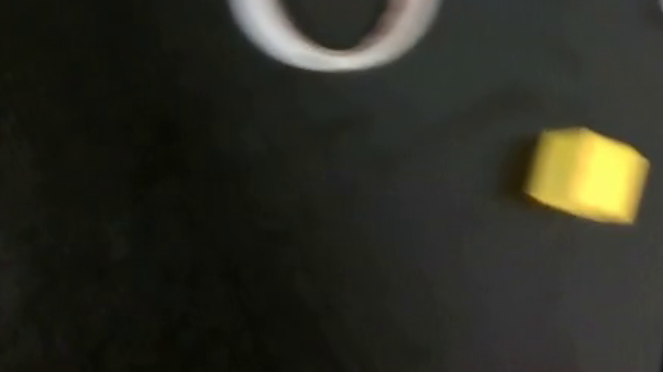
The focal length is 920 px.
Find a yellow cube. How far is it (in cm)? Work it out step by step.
Pixel: (586, 175)
Edges: (576, 215), (601, 135)
Apparent size = sqrt((601 - 576)**2 + (215 - 135)**2) = 84 px
True size ~ 4.5 cm
Depth = focal length * true size / apparent size = 920 * 4.5 / 84 = 49.3 cm
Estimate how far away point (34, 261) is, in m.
0.38
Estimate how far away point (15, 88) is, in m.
0.38
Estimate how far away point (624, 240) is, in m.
0.54
